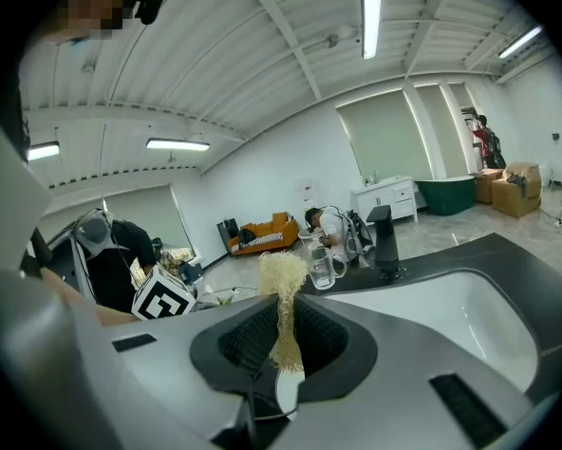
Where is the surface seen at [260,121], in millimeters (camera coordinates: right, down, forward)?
(-480, -2318, 2818)

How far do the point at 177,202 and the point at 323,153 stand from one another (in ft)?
12.71

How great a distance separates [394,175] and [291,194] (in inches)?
85.55

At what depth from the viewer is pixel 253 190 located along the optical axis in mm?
3493

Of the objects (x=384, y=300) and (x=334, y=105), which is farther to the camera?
(x=334, y=105)

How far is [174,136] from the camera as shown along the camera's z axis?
211.3 cm

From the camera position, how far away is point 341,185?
2.68 meters

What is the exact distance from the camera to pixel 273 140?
9.734 feet

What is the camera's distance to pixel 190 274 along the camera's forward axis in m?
2.84

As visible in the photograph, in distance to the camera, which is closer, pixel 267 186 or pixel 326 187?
pixel 326 187

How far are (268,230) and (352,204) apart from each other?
78.90 inches

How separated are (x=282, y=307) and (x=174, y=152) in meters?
3.94

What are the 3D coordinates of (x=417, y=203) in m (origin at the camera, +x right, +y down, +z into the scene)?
(2.546, -0.408, 2.030)

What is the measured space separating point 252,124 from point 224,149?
3.458ft

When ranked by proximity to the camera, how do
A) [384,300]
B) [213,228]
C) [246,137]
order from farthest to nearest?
[213,228], [246,137], [384,300]

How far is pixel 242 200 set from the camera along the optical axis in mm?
3709

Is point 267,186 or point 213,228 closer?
point 267,186

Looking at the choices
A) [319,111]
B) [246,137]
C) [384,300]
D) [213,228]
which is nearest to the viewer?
[384,300]

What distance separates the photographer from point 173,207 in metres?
3.41

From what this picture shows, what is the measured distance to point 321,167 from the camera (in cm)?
274.1

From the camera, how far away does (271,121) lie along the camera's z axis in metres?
2.73

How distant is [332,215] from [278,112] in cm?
271.4

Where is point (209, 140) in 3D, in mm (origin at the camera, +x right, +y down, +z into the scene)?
(-1675, -1940, 2875)
